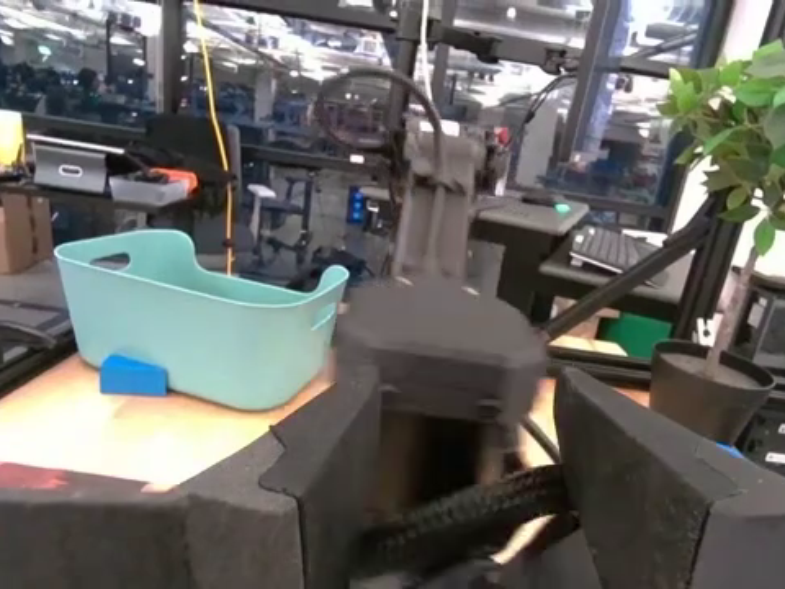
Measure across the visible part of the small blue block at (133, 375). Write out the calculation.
True span ~ 6.0 cm
Edges: (100, 374), (165, 377)
Apparent span = sqrt((165 - 100)**2 + (377 - 374)**2) = 65 px
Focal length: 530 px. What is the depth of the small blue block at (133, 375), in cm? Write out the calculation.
Depth = focal length * true span / apparent span = 530 * 6.0 / 65 = 48.9 cm
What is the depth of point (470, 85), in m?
3.211
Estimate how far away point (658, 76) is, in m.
3.237
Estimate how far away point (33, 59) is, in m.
3.129
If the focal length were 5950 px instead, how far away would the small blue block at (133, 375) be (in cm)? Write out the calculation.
Depth = focal length * true span / apparent span = 5950 * 6.0 / 65 = 549.2 cm
